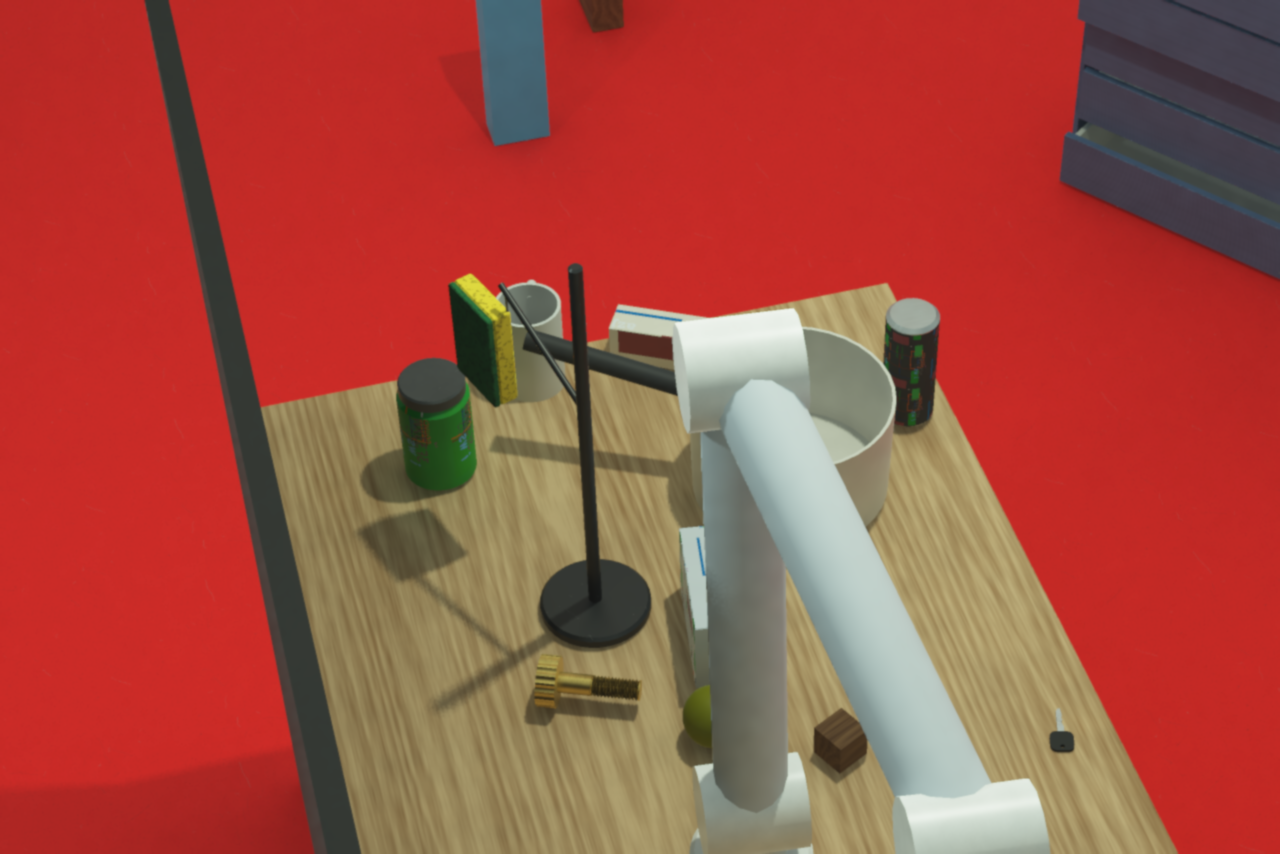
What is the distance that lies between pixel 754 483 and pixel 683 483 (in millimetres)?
738

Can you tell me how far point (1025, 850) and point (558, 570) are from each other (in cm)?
86.9

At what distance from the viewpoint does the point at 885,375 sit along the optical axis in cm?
245.5

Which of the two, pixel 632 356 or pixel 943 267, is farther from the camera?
pixel 943 267

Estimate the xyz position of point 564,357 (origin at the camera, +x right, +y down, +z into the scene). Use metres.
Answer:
(-0.073, -0.067, 2.461)

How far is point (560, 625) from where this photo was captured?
7.767 ft

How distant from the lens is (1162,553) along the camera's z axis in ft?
10.74

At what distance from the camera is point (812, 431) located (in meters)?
1.78

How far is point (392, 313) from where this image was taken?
3.65 metres

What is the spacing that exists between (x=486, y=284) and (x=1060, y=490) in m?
0.90

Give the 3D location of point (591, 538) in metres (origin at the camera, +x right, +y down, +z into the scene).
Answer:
(-0.044, 0.102, 2.324)

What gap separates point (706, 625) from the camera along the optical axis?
2.27 meters

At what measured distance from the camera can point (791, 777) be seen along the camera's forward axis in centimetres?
208.2

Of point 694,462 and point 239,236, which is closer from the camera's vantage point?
point 694,462

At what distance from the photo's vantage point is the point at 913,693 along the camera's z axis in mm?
1682

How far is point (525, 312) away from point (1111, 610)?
998mm

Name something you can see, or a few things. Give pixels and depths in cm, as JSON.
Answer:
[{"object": "cube", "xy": [840, 740], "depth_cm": 223.6}, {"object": "bolt", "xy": [577, 684], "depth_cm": 229.4}]

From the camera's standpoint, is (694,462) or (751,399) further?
(694,462)
